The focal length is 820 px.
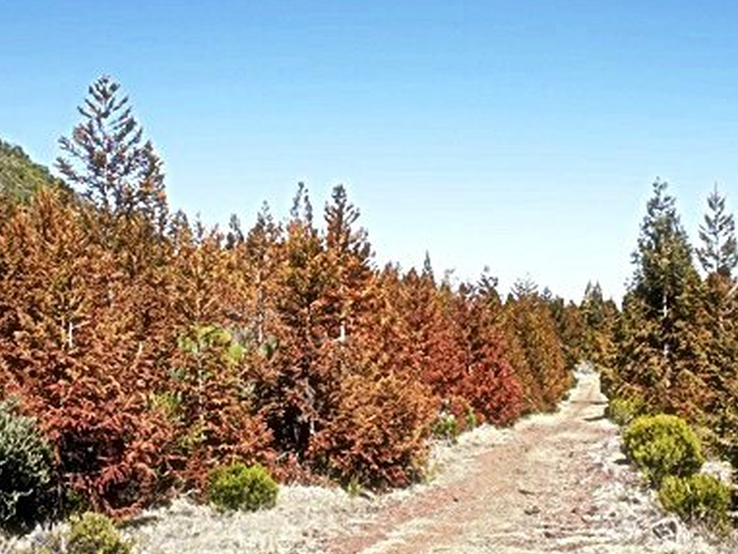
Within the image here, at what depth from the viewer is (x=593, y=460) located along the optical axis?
23.7 meters

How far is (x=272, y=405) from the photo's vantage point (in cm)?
1799

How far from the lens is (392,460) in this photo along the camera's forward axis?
18501 millimetres

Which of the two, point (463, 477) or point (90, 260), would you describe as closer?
point (90, 260)

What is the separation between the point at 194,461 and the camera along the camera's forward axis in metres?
15.4

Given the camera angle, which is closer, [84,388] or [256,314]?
[84,388]

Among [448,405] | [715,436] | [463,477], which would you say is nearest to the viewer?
[715,436]

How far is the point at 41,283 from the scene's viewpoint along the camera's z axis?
42.3 feet

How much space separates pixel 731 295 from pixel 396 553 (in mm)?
21167

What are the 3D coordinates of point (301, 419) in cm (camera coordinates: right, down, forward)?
(-148, 314, 1799)

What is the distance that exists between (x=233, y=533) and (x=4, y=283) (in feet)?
20.3

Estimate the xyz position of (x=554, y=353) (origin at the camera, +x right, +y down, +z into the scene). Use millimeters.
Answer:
(10708, 4417, 46592)

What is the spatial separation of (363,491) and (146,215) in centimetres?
2043

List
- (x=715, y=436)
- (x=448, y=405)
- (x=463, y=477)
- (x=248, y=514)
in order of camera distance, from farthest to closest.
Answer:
1. (x=448, y=405)
2. (x=463, y=477)
3. (x=715, y=436)
4. (x=248, y=514)

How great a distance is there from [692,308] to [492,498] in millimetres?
13922

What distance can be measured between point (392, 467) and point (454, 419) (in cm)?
918

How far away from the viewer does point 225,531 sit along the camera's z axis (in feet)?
42.5

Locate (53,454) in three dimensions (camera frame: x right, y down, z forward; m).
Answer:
(-4.60, 2.59, 12.08)

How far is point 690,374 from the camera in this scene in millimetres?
25325

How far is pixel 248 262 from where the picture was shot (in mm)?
32056

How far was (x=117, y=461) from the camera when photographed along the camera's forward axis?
1268 centimetres

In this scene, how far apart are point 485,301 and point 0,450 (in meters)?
23.5
